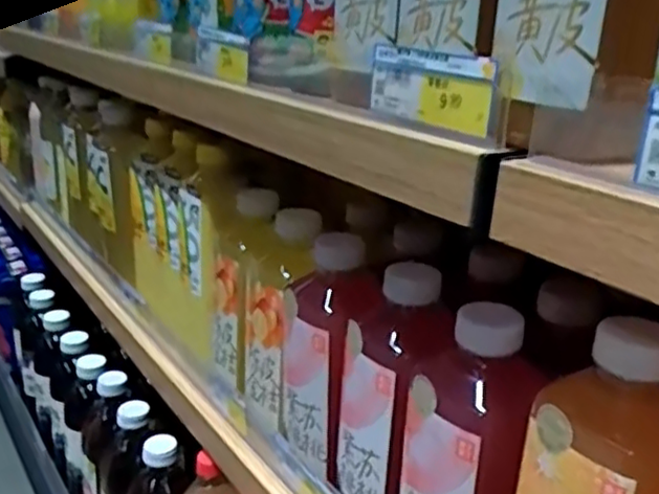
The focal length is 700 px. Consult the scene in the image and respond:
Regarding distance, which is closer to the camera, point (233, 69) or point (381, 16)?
point (381, 16)

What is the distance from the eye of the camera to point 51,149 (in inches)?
46.86

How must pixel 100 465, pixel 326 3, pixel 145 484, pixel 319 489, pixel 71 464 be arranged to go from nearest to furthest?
pixel 326 3, pixel 319 489, pixel 145 484, pixel 100 465, pixel 71 464

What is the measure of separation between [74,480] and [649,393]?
0.859m

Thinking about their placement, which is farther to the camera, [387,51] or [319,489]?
[319,489]

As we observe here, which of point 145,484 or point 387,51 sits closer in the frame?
point 387,51

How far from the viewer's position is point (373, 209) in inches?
23.57

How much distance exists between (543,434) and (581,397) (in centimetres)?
2.8

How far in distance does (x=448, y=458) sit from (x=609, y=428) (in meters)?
0.109

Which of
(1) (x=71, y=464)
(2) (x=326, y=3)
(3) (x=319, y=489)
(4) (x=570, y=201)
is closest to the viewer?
(4) (x=570, y=201)

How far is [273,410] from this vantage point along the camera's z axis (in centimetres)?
62.2

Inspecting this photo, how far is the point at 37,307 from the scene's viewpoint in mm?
1168

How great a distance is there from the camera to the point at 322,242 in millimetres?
544

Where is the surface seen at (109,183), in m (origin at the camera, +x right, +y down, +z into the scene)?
(-0.300, -0.086, 0.949)

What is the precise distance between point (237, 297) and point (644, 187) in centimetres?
43.3

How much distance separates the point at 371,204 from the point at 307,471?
22.8cm

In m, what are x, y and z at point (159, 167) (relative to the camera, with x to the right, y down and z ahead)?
(-0.200, -0.093, 0.821)

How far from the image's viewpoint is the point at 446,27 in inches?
14.67

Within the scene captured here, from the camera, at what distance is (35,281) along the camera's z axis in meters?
1.227

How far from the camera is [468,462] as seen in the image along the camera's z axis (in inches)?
15.91

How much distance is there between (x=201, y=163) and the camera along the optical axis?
2.351 ft

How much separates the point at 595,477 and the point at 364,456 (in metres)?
0.200

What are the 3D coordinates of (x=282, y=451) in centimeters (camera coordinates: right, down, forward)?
(-4.0, 17.4, 59.1)
